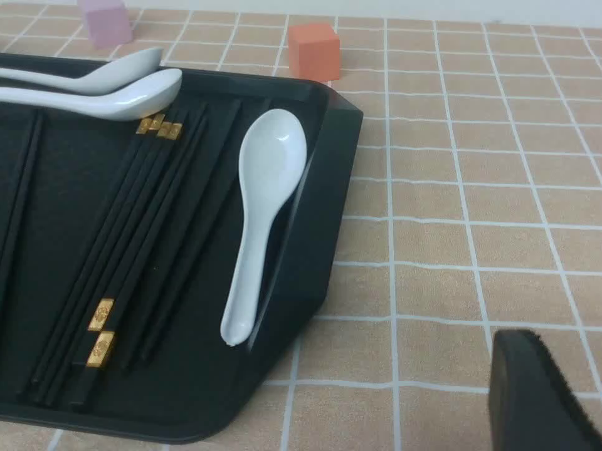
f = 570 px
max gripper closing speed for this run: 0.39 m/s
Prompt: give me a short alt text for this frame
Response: A black tray with white spoons and black chopsticks sits on a tan surface with a white grid.

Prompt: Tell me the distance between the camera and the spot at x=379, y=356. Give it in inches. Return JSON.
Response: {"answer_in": 11.2}

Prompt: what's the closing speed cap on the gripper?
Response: The gripper closing speed is capped at 0.39 m/s.

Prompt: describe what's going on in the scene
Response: A black tray holding white spoons and dark chopsticks with gold bands sits on a tan surface with white grid lines. Behind it are an orange block and a light purple block. A dark piece that looks like part of the gripper shows at the lower right.

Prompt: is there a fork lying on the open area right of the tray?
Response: No, there's no fork on that part of the surface.

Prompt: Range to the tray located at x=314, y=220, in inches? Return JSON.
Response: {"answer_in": 11.9}

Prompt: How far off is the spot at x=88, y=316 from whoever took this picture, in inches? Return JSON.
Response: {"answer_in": 11.8}

